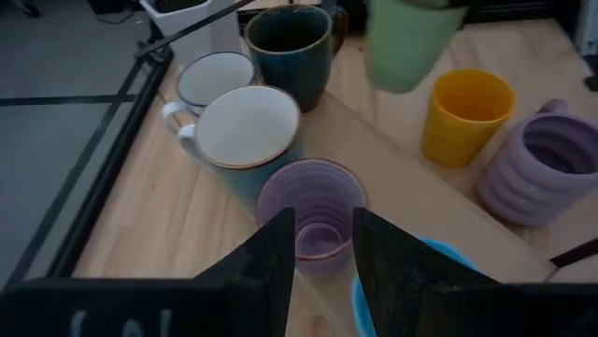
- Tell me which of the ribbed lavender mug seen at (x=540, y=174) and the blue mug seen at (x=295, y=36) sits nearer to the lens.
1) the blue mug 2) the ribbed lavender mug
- 2
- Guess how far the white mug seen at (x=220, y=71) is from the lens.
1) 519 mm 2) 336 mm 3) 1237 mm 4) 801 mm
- 2
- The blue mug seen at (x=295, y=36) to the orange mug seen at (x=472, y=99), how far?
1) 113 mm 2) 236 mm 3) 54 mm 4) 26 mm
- 2
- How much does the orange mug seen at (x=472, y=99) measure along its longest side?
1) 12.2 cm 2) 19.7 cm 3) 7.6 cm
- 1
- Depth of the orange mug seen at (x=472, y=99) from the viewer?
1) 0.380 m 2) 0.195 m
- 1
